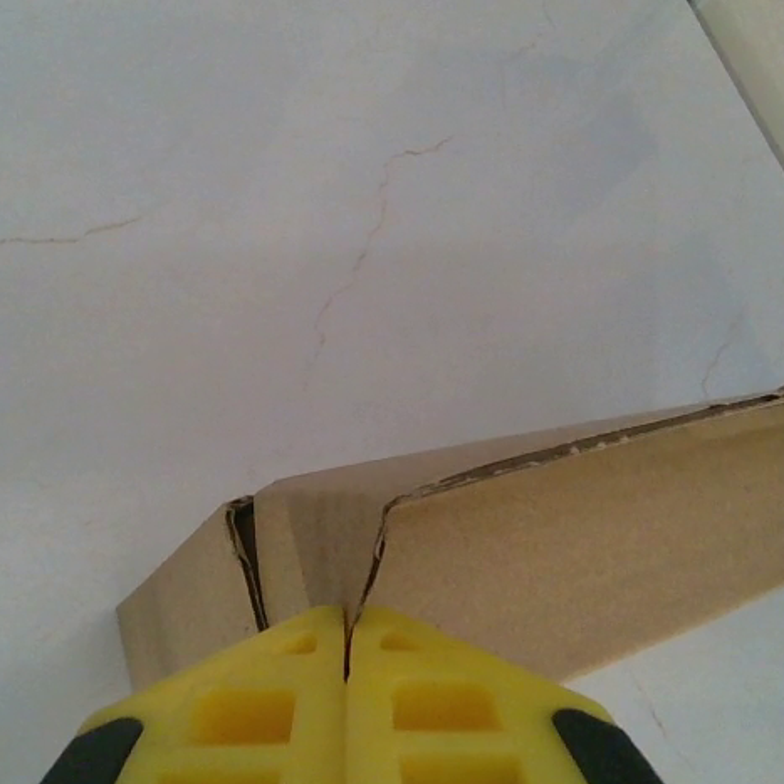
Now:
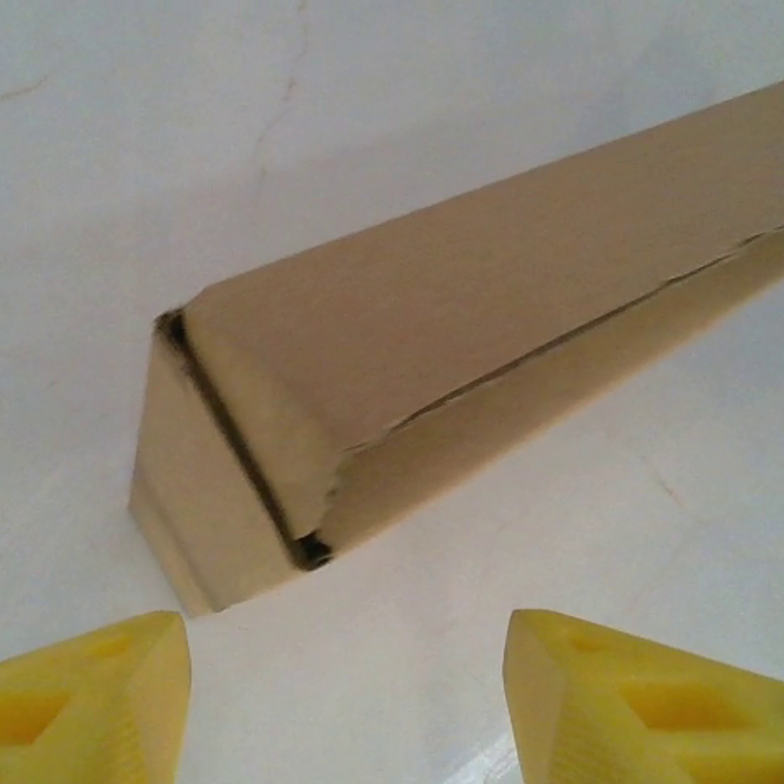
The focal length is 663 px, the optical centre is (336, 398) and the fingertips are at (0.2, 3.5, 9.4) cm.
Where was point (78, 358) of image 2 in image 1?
[116, 499]
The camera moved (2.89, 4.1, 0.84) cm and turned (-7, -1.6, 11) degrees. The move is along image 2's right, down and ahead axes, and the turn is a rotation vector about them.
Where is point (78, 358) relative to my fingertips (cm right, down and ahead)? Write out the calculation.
Match in image 1: (116, 499)
Lens distortion: small
With the camera's turn undone = (116, 499) rotated by (7, 1.6, -11) degrees = (154, 455)
Disparity in y = 455 − 358 = 97 px
Pixels from centre = 455 − 398 = 57 px
Depth = (focal length × move down − pixels from centre × move ahead) ÷ disparity = (663 × 4.1 − 57 × 0.84) ÷ 97 = (2718.3 − 47.88) ÷ 97 = 2670.42 ÷ 97 = 27.5 cm
Right of the camera = (x − centre x) × depth ÷ focal length = (78 − 336) × 27.5 ÷ 663 = -10.7 cm
Down from the camera = (y − centre y) × depth ÷ focal length = (358 − 398) × 27.5 ÷ 663 = -1.7 cm
Offset = (right, down, depth) − fingertips = (-10.7, -1.7, 27.5) − (0.2, 3.5, 9.4) = (-10.9, -5.2, 18.1) cm
Would the fingertips close on that exact spot? no
